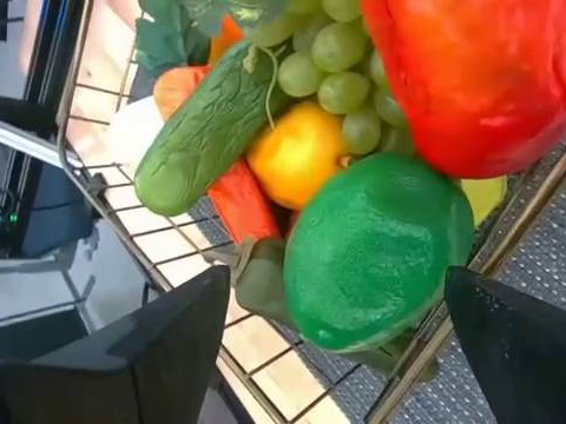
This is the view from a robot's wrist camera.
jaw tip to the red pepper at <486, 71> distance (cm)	7
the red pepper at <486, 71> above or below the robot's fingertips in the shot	above
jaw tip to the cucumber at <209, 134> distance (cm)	9
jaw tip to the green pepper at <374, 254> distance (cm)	2
